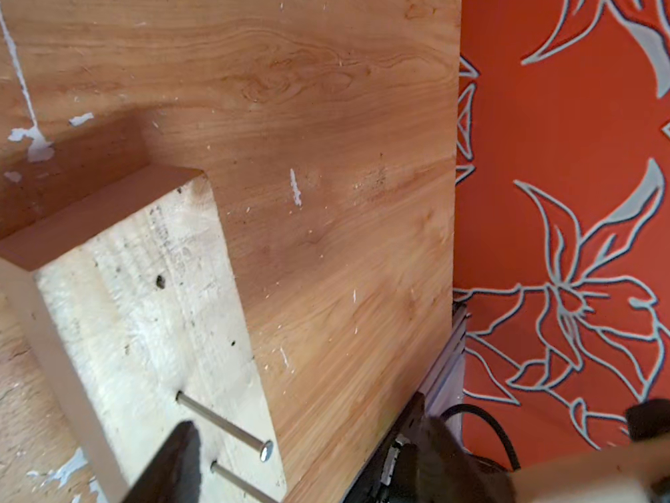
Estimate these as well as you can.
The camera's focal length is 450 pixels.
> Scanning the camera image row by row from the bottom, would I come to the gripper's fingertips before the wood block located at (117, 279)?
Yep.
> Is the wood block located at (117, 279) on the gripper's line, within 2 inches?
Nope.
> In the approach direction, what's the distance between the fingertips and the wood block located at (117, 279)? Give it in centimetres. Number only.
7.3
